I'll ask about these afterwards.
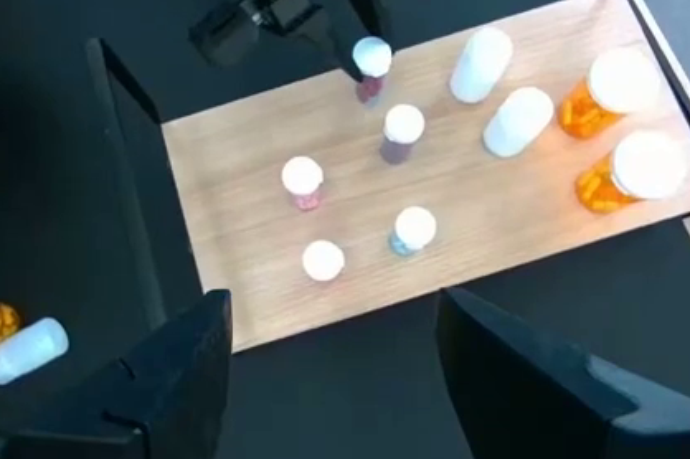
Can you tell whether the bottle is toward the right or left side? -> right
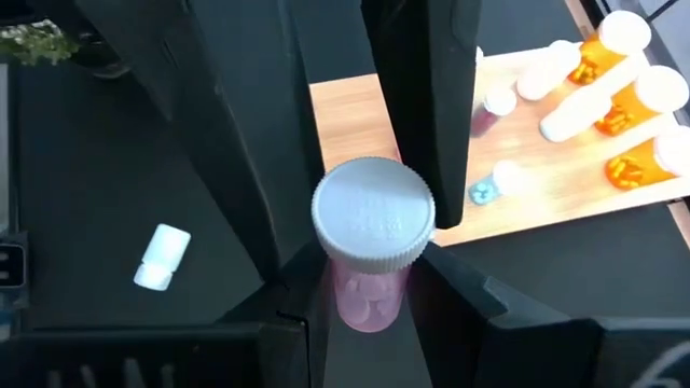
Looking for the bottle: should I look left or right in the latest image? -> right
